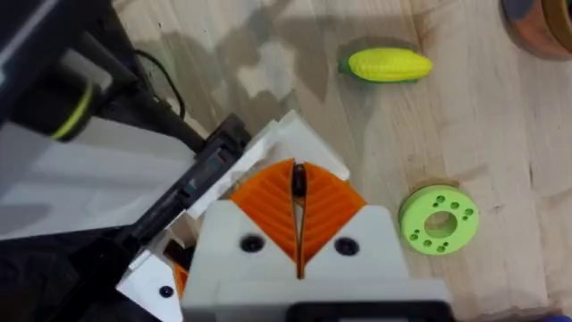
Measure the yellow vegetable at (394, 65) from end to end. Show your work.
True size ≈ 9.1 cm
Opposite edges: (339, 65), (432, 65)
Size in the image = 432 - 339 = 93 px
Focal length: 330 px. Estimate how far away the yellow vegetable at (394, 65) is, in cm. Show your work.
Depth = focal length × true size / size in the image = 330 × 9.1 / 93 = 32.3 cm
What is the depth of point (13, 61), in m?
0.067
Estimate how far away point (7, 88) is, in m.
0.069
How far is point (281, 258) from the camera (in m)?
0.111
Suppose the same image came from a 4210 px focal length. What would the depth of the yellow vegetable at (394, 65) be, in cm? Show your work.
Depth = focal length × true size / size in the image = 4210 × 9.1 / 93 = 411.9 cm
